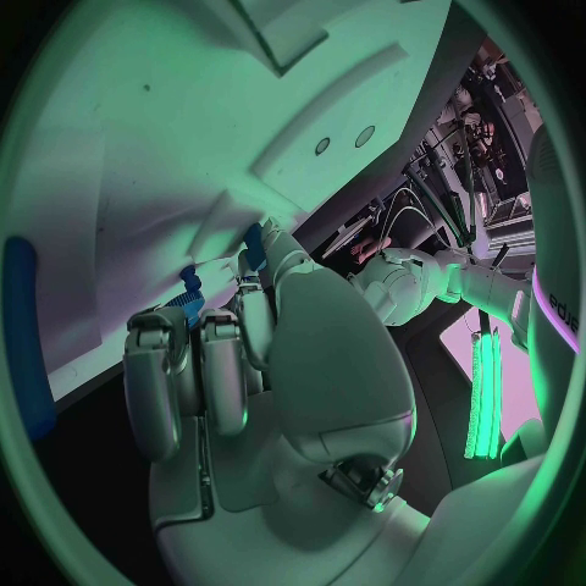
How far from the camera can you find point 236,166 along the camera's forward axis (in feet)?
0.245

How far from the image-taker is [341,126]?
8.1 cm

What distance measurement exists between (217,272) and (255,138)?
132 mm

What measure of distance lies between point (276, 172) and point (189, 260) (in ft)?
0.274

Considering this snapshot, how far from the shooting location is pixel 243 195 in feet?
0.311

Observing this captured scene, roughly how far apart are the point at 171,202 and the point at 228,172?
3.2 centimetres

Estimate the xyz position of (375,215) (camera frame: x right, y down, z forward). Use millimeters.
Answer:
(737, -534, 1226)

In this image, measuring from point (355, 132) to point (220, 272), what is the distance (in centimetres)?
17.3

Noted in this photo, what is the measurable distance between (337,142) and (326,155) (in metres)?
0.012

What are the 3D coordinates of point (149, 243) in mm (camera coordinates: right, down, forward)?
(-76, -22, 68)

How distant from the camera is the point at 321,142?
86 mm

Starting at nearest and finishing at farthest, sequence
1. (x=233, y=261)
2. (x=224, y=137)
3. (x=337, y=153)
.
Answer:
(x=224, y=137) → (x=337, y=153) → (x=233, y=261)

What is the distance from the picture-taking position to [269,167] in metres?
0.083

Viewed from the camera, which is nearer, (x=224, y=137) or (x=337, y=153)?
(x=224, y=137)

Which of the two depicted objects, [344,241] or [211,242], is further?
[344,241]

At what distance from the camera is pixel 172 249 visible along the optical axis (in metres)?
0.088

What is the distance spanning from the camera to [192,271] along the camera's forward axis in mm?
120

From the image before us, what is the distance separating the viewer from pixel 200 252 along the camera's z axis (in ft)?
0.337

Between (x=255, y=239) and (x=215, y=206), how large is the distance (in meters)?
0.042

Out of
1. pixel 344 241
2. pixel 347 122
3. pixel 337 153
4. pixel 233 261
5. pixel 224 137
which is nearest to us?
pixel 224 137

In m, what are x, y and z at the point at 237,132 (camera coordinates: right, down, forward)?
(-0.023, -0.057, 0.057)

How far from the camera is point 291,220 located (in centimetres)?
18.2
